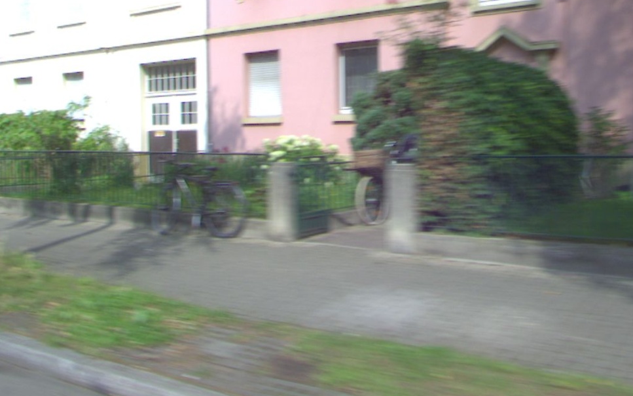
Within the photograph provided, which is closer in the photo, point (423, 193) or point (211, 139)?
point (423, 193)

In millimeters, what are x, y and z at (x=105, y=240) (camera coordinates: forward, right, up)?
(9190, -2950, -567)

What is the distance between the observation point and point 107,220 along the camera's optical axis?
10.6 metres

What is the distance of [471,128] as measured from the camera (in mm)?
6931

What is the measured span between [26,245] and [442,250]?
571cm

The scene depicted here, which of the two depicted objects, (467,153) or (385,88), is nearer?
(467,153)

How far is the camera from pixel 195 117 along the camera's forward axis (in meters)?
18.1

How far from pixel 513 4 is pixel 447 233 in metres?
7.23

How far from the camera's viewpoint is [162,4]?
18.4 metres

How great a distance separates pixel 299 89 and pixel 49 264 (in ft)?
29.1

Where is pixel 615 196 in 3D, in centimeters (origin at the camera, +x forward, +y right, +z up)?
(1151, 542, 3)

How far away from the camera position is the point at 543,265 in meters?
6.51

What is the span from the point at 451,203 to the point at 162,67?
13.8 metres

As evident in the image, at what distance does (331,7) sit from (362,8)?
87 centimetres

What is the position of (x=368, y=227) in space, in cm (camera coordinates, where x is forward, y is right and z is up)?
(960, 78, -41)

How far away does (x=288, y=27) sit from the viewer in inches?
611

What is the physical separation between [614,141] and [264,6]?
908 centimetres

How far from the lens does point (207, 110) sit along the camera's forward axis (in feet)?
57.1

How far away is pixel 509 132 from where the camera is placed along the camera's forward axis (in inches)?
286

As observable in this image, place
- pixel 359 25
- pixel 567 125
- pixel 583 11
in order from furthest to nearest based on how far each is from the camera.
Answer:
pixel 359 25, pixel 583 11, pixel 567 125

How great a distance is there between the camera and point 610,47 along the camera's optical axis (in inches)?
448

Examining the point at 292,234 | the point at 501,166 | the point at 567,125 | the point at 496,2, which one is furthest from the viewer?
the point at 496,2

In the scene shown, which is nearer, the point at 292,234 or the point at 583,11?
the point at 292,234
